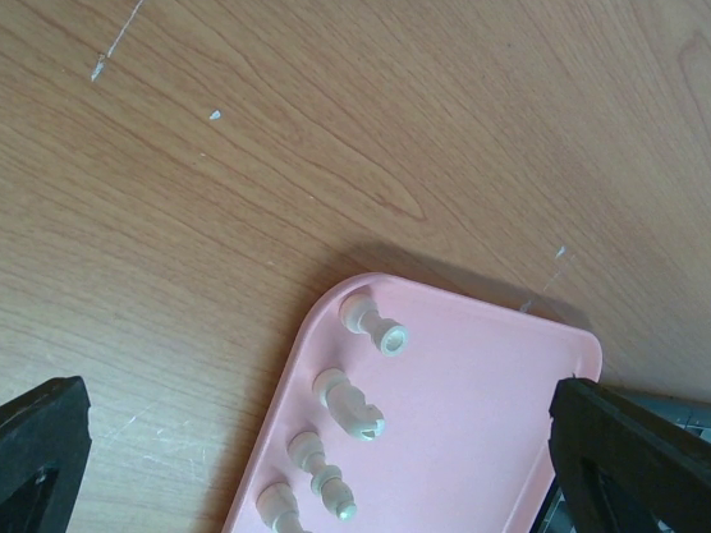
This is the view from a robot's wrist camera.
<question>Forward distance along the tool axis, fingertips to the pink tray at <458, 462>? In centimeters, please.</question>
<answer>13.4 centimeters</answer>
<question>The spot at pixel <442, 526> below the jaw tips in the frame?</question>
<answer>yes</answer>
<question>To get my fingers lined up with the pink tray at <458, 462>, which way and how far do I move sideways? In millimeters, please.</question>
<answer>81 millimeters right</answer>
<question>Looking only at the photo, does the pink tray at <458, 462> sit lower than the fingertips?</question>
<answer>yes</answer>
